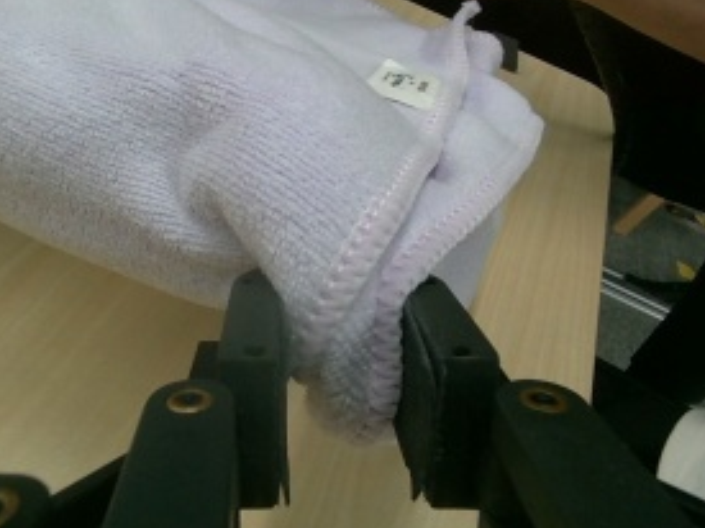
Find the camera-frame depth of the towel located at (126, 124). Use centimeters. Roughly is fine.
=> The camera is 10 centimeters from the towel located at (126, 124).
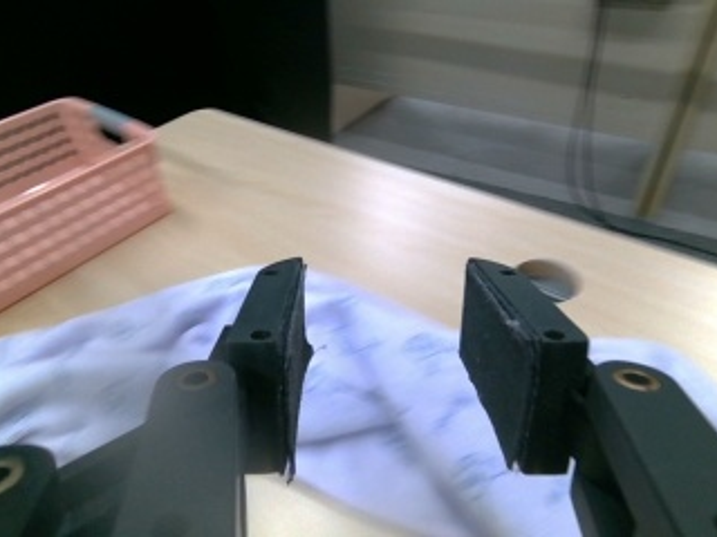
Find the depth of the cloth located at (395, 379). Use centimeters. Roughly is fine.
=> The camera is 28 centimeters from the cloth located at (395, 379).
